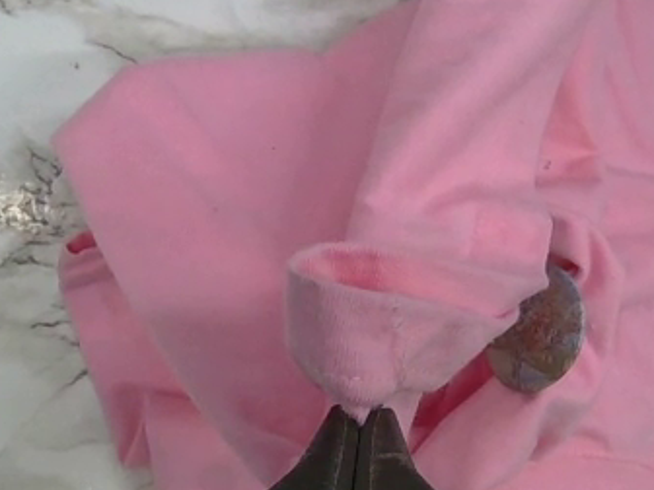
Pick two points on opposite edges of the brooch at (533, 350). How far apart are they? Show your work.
Real span: about 3.8 cm
Edge pixels: (508, 385), (577, 291)
Apparent span = sqrt((577 - 508)^2 + (385 - 291)^2) = 117 px
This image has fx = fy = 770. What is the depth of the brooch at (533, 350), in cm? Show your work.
Distance = focal length * real span / apparent span = 770 * 3.8 / 117 = 25.0 cm
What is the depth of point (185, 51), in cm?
27.0
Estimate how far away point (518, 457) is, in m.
0.261
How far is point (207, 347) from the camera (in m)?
0.243
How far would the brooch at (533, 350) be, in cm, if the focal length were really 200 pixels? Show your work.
Distance = focal length * real span / apparent span = 200 * 3.8 / 117 = 6.5 cm
